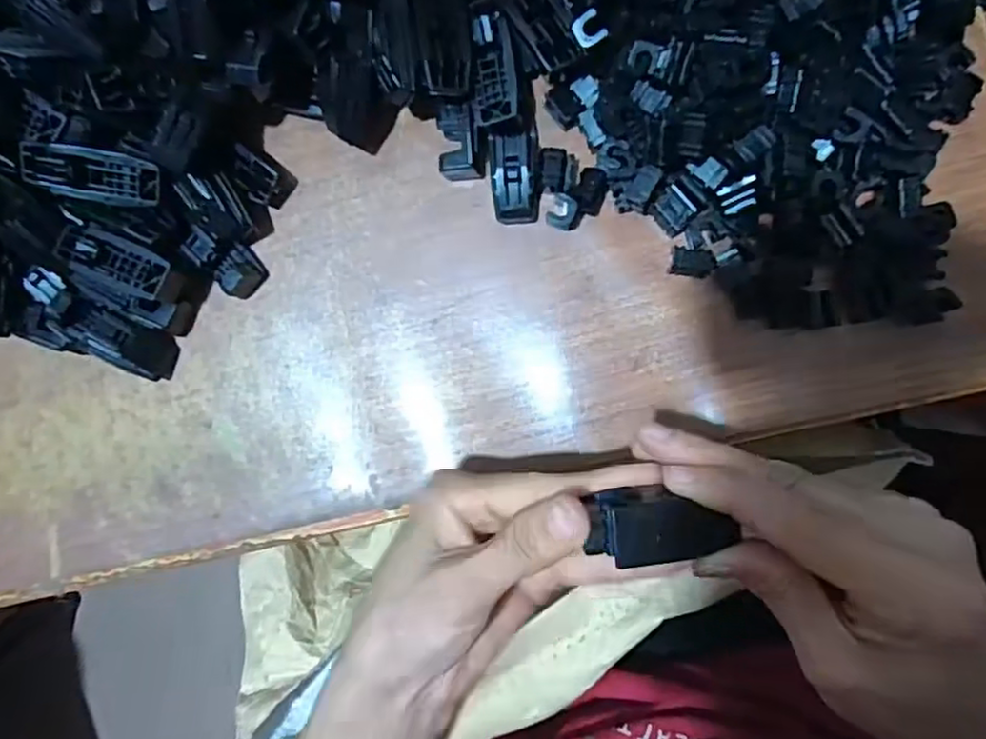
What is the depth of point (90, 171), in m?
0.263
